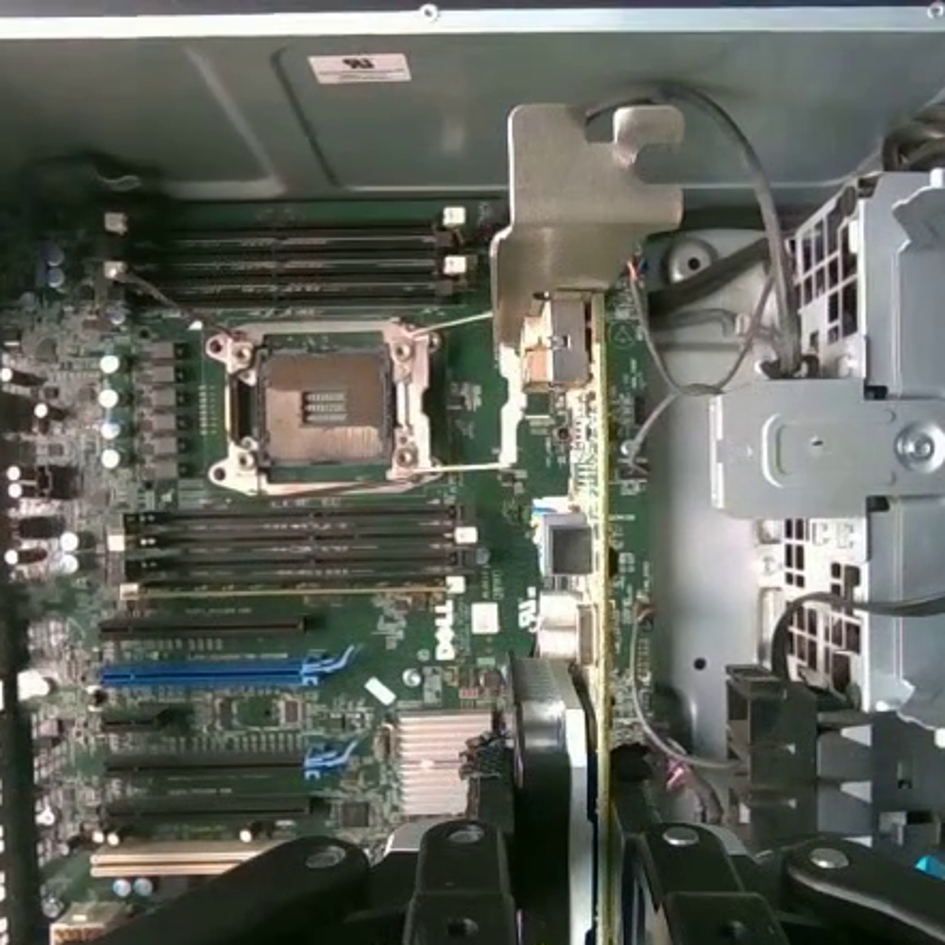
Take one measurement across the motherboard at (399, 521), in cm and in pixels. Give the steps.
True size: about 28.5 cm
Edge pixels: (12, 579), (645, 485)
Size in pixels = sqrt((645 - 12)^2 + (579 - 485)^2) = 640 px
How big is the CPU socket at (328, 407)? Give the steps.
True size: about 8.5 cm
Edge pixels: (225, 411), (420, 404)
Size in pixels = sqrt((420 - 225)^2 + (411 - 404)^2) = 195 px
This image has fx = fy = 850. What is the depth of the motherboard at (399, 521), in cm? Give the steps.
Distance = focal length * true size / size in pixels = 850 * 28.5 / 640 = 37.9 cm
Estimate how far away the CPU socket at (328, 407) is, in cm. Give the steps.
Distance = focal length * true size / size in pixels = 850 * 8.5 / 195 = 37.1 cm
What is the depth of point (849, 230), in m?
0.308
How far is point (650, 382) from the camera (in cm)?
37.8
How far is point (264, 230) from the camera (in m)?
0.369
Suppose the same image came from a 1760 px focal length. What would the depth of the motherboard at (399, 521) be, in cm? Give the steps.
Distance = focal length * true size / size in pixels = 1760 * 28.5 / 640 = 78.4 cm
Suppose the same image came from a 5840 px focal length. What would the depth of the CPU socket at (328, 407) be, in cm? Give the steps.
Distance = focal length * true size / size in pixels = 5840 * 8.5 / 195 = 254.6 cm
